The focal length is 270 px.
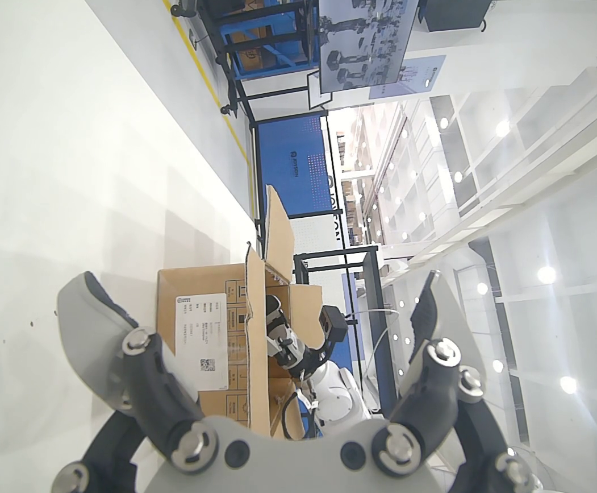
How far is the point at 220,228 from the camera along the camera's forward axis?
67.4 cm

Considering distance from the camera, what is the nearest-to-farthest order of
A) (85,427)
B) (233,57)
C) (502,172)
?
(85,427), (233,57), (502,172)

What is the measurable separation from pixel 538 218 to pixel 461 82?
2396 millimetres

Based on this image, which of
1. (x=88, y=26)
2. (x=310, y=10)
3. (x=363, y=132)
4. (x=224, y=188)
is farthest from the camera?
(x=363, y=132)

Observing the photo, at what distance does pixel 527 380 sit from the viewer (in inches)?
156.69

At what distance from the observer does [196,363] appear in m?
0.346

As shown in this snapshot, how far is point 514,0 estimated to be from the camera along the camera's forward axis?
3.037m

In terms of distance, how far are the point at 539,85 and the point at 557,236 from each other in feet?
6.946

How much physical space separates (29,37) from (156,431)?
13.88 inches

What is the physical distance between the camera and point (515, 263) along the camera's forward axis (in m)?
4.317

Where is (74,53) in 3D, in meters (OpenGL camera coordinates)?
(-0.238, 0.206, -0.276)

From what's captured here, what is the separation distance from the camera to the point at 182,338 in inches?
14.01

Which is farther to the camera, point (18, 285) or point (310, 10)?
point (310, 10)

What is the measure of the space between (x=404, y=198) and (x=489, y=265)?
80.18 inches

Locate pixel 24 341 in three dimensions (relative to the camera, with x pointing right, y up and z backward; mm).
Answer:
(-222, -76, -201)

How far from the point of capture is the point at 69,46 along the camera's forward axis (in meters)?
0.270

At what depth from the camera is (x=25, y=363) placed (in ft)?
0.650

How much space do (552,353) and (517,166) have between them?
2.825 m

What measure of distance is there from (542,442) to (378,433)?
19.623ft

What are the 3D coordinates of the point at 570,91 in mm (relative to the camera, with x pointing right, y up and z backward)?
(3698, 2126, -3508)

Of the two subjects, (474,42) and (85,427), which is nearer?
(85,427)

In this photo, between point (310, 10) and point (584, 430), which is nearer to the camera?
point (310, 10)

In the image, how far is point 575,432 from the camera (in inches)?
131.71
